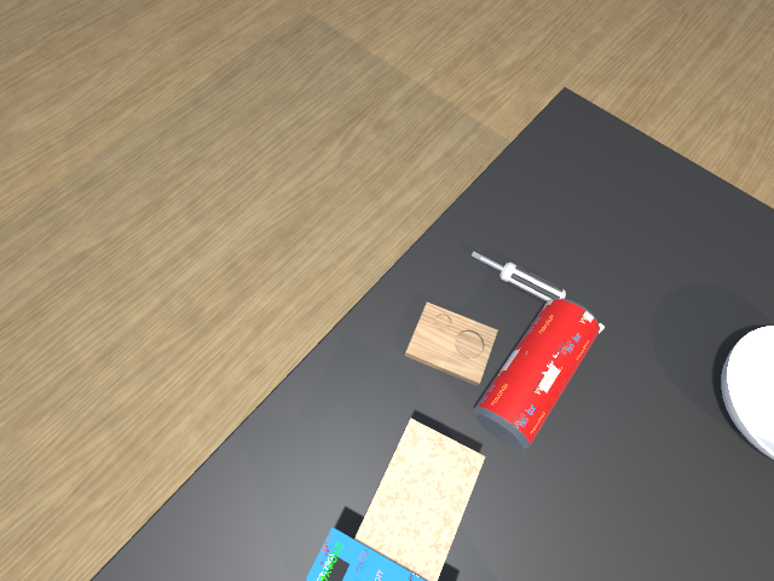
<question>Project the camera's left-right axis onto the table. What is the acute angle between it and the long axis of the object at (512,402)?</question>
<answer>52°.</answer>
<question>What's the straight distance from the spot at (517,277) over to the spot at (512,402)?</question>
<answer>13.5 centimeters.</answer>
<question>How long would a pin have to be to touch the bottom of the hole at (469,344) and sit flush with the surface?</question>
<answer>0.5 centimeters.</answer>
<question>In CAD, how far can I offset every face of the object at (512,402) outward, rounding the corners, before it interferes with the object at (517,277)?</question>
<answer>0.5 centimeters.</answer>
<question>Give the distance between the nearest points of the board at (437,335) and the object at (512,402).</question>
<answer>1.0 centimeters.</answer>
